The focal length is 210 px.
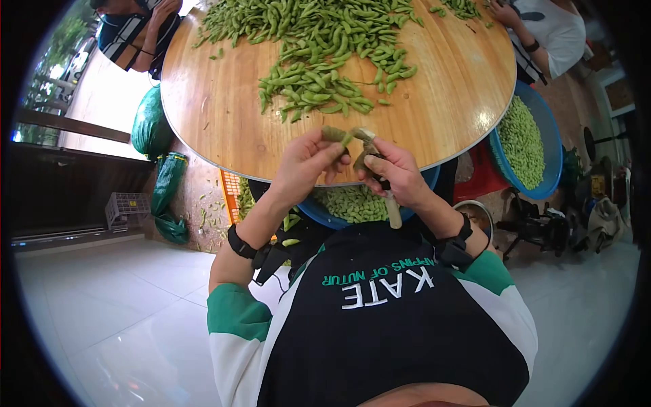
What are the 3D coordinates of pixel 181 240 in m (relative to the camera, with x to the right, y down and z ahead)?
(-1.011, 0.300, 1.144)

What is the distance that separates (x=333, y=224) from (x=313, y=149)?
0.834 feet

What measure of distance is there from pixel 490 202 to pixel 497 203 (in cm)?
7.5

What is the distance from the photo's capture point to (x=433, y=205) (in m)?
0.29

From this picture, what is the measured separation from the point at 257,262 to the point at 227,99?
1.169 ft

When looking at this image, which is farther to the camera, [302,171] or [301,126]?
[301,126]

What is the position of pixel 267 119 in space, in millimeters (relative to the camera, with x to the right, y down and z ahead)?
(-123, -153, 383)

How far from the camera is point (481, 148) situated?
1.993 feet

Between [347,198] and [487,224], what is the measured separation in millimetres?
1020

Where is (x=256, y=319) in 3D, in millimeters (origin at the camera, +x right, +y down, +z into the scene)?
(-96, 164, 231)

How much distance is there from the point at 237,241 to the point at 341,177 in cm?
20.4

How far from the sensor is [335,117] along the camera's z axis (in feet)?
1.21

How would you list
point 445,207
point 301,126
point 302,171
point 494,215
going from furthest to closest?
point 494,215 > point 301,126 > point 445,207 > point 302,171

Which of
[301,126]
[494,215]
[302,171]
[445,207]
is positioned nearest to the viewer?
[302,171]

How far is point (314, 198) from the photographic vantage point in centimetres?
57.9

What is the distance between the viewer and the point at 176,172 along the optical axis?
47.99 inches

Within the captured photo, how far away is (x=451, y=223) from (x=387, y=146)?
162 millimetres

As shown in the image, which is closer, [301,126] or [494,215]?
[301,126]

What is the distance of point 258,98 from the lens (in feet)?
1.27

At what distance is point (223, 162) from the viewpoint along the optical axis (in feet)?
1.29

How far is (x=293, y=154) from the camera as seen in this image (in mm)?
258

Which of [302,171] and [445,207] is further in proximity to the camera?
[445,207]

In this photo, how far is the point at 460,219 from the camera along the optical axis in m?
0.30
